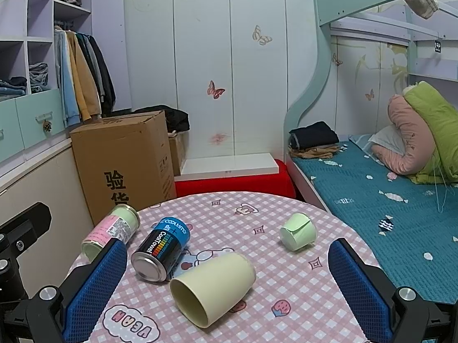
What does the small green paper cup at pixel (x=297, y=231) measure across?
0.064 m
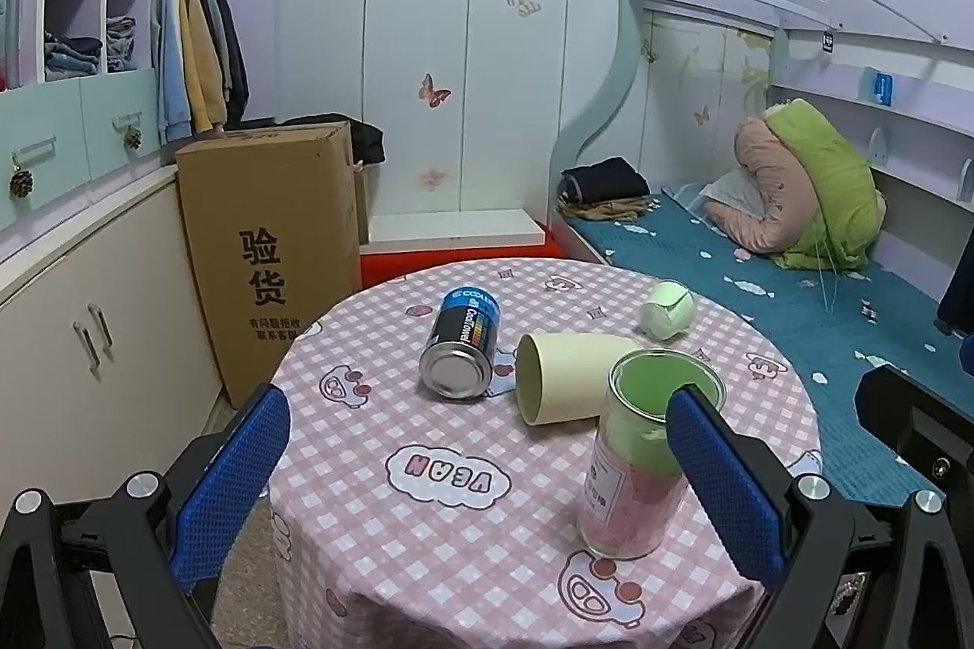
What does the blue-black can at pixel (x=464, y=341) measure across?
0.063 m
